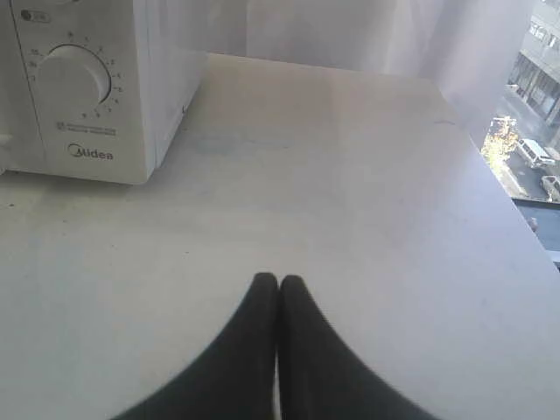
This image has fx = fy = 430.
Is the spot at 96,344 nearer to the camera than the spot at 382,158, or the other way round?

spot at 96,344

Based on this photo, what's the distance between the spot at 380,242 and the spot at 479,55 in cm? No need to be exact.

54

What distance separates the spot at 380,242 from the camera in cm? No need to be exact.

37

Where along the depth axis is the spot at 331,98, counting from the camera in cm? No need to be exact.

62

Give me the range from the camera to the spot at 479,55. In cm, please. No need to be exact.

75

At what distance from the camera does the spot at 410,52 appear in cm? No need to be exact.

75

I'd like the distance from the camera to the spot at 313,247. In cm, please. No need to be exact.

36

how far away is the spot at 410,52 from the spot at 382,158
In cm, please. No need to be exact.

35

